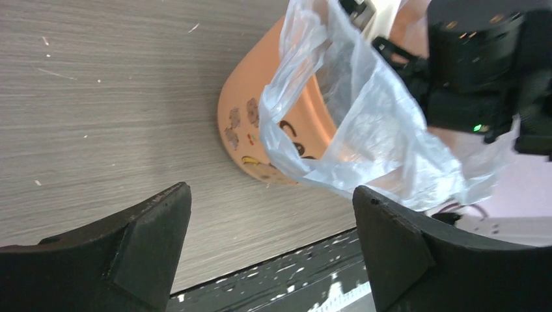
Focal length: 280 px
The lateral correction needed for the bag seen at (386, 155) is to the right.
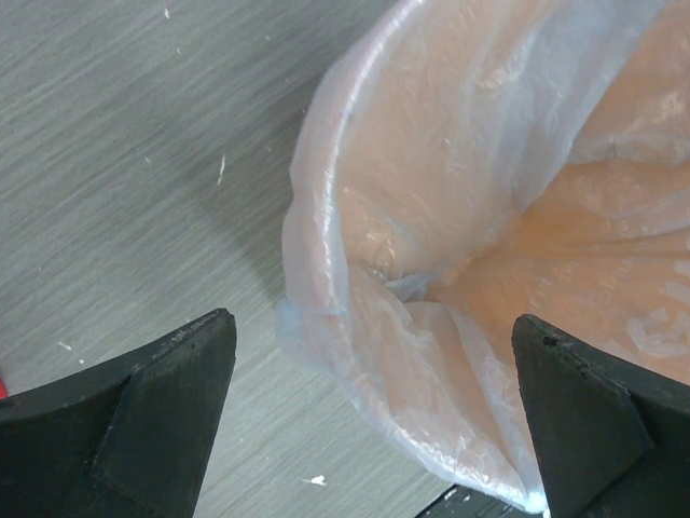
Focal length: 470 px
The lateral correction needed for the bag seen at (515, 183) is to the right.
